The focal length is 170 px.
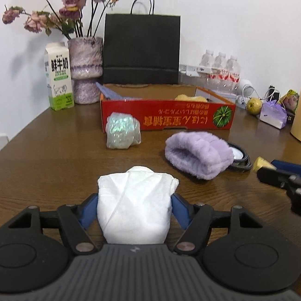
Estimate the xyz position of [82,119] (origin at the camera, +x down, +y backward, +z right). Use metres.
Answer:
(-0.083, -0.425, -0.178)

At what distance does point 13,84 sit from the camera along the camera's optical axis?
55.4 centimetres

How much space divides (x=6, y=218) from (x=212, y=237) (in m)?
0.240

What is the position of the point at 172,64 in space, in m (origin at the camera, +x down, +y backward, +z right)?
(-0.287, -0.527, 0.079)

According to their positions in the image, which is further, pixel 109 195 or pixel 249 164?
pixel 249 164

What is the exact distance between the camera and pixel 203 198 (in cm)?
20.9

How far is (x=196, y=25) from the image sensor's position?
0.551m

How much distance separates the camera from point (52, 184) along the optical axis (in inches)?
8.21

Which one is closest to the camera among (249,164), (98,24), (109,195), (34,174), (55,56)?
(109,195)

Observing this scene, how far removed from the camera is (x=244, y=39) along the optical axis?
0.584 meters

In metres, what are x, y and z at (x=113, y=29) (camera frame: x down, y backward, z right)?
(-0.396, -0.453, -0.110)

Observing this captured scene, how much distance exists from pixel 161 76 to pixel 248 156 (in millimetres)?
396

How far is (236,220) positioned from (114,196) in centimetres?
9.6

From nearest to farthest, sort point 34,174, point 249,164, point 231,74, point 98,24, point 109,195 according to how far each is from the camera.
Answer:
point 109,195
point 34,174
point 249,164
point 98,24
point 231,74

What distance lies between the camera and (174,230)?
0.164 metres

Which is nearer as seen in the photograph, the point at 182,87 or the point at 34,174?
the point at 34,174

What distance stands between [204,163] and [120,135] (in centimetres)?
14.2

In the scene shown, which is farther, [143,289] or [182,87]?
[182,87]

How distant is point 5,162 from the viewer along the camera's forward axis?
240 mm

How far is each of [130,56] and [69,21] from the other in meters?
0.238

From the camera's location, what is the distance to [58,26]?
39.5cm

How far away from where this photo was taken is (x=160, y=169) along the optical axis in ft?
0.844

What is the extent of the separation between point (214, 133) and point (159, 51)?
32.7cm
